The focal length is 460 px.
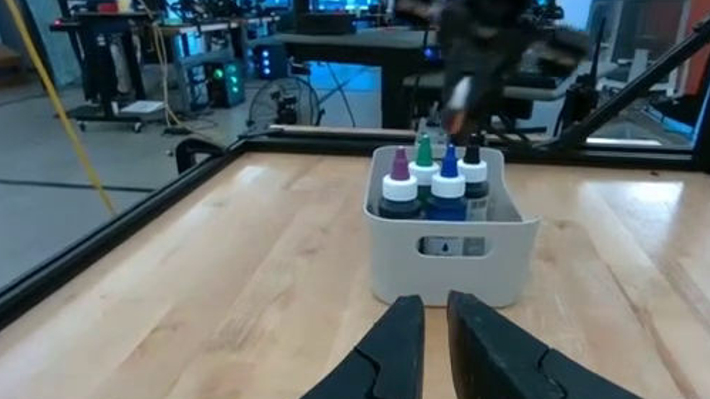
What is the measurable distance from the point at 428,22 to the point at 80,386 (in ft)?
1.33

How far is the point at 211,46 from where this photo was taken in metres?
4.44

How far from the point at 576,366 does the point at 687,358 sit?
1.098 feet

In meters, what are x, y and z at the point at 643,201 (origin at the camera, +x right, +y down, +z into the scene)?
(0.376, 0.002, 0.572)

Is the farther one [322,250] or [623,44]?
[623,44]

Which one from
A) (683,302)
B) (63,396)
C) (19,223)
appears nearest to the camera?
(63,396)

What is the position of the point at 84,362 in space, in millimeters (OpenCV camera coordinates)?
(-191, 116, 333)

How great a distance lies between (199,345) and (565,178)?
0.54 meters

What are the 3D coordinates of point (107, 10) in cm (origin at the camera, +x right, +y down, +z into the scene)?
(-196.9, -150.1, 389.0)

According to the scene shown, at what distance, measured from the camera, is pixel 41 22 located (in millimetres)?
4482

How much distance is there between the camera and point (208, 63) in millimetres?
4289

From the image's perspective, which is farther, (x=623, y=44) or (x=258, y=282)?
(x=623, y=44)

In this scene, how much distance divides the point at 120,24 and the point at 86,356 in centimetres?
421.4

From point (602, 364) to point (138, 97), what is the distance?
15.388ft

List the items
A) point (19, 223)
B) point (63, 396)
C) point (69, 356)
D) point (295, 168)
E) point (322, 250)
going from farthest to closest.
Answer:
point (19, 223) > point (295, 168) > point (322, 250) > point (69, 356) > point (63, 396)

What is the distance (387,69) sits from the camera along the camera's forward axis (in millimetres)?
1142

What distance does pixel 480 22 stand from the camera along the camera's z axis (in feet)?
1.30

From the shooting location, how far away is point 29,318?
1.260 feet

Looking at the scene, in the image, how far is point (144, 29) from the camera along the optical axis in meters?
3.93

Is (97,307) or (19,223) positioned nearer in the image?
(97,307)

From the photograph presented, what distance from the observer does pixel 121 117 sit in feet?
13.50

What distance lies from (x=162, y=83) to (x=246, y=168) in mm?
3891

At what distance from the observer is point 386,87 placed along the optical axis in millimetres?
1160
